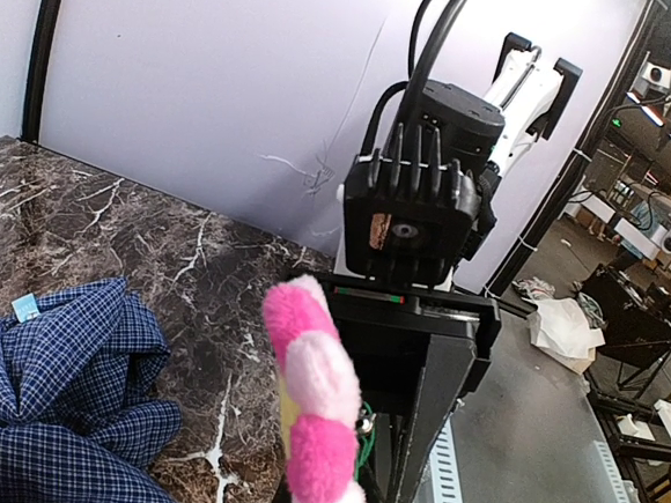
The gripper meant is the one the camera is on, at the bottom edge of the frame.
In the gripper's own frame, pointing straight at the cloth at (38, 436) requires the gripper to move down.
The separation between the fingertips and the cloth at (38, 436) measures 0.191m.
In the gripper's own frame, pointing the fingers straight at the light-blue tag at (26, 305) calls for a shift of 0.222m to the left and 0.043m down.
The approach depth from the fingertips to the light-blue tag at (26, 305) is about 0.154m.
